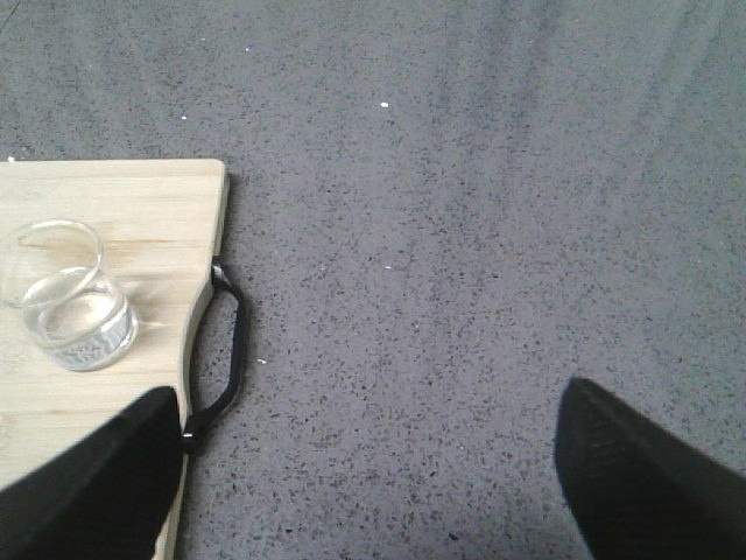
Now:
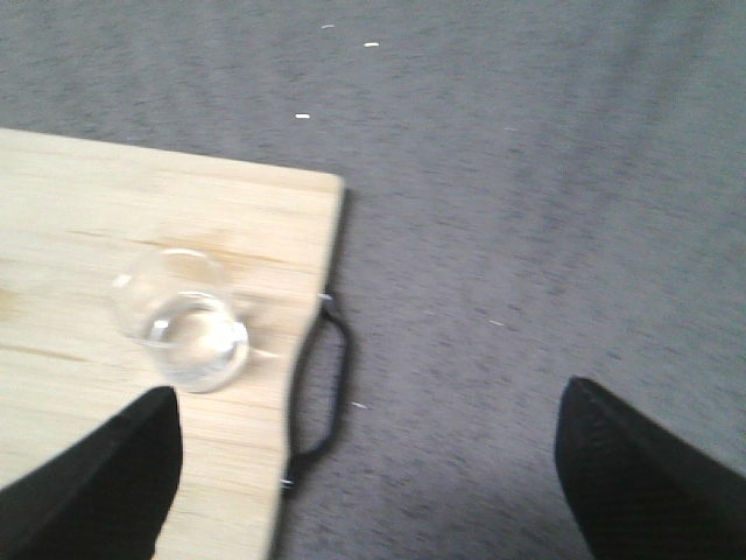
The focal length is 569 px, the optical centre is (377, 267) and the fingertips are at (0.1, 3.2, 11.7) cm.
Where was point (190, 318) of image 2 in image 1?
[76, 300]
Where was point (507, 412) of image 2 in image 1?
[405, 339]
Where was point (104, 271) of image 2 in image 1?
out of view
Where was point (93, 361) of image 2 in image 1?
out of view
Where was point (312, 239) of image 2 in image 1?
[198, 217]
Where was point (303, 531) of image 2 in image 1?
[213, 482]
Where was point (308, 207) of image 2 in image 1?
[191, 190]
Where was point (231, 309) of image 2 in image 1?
[118, 290]
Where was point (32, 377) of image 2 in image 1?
out of view
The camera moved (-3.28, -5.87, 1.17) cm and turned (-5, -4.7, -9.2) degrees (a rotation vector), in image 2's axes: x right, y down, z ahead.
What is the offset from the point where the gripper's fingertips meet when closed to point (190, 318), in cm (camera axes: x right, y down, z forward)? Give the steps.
In image 1: (76, 300)
Lens distortion: small
With the camera's turn undone = (76, 300) rotated by (5, 4.7, 9.2) degrees = (135, 207)
Disparity in y = 207 - 318 = -111 px
Pixels from centre = 207 - 267 = -60 px
Depth = (focal length · move down - pixels from centre · move ahead) / disparity = (569 · (-5.87) - (-60) · 1.17) / (-111) = (-3340.03 - (-70.2)) / (-111) = -3269.83 / (-111) = 29.5 cm
Right of the camera = (x - centre x) · depth / focal length = (190 - 377) · 29.5 / 569 = -9.7 cm
Down from the camera = (y - centre y) · depth / focal length = (318 - 267) · 29.5 / 569 = 2.6 cm
Offset = (right, down, depth) - fingertips = (-9.7, 2.6, 29.5) - (0.1, 3.2, 11.7) = (-9.8, -0.6, 17.8) cm
Between the fingers? no
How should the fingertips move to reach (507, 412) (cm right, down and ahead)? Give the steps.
In image 1: (405, 339)
Lens distortion: small
With the camera's turn undone = (405, 339) rotated by (5, 4.7, 9.2) degrees = (444, 297)
Disparity in y = 297 - 412 = -115 px
Pixels from centre = 297 - 267 = 30 px
Depth = (focal length · move down - pixels from centre · move ahead) / disparity = (569 · (-5.87) - 30 · 1.17) / (-115) = (-3340.03 - 35.1) / (-115) = -3375.13 / (-115) = 29.3 cm
Right of the camera = (x - centre x) · depth / focal length = (507 - 377) · 29.3 / 569 = 6.7 cm
Down from the camera = (y - centre y) · depth / focal length = (412 - 267) · 29.3 / 569 = 7.5 cm
Offset = (right, down, depth) - fingertips = (6.7, 7.5, 29.3) - (0.1, 3.2, 11.7) = (6.6, 4.3, 17.6) cm
Between the fingers? no
